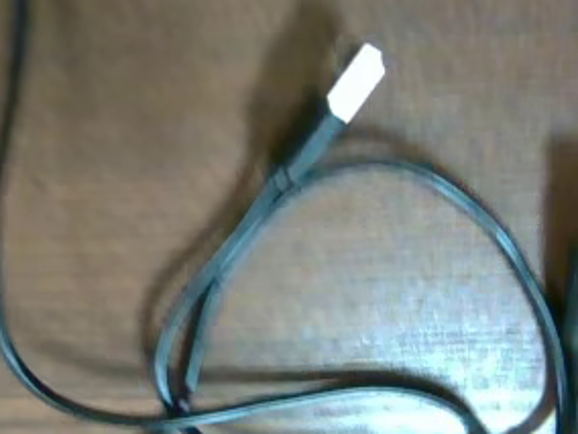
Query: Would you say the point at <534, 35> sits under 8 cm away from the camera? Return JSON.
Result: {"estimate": false}
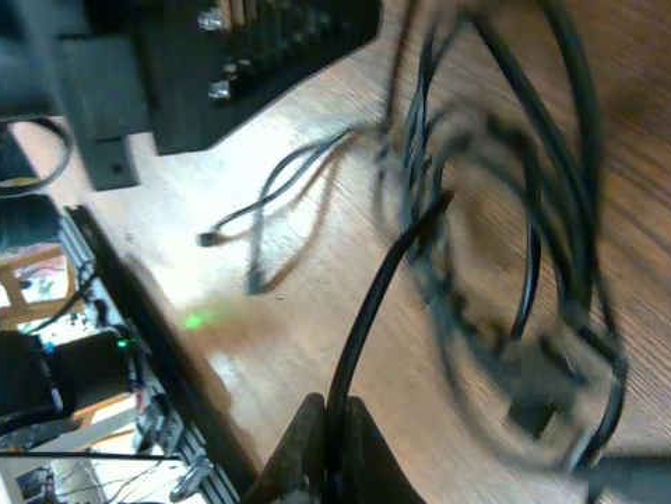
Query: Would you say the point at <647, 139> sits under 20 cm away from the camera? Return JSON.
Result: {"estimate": true}
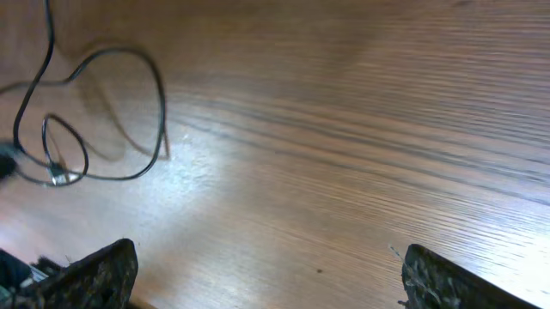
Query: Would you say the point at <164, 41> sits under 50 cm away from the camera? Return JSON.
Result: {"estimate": true}
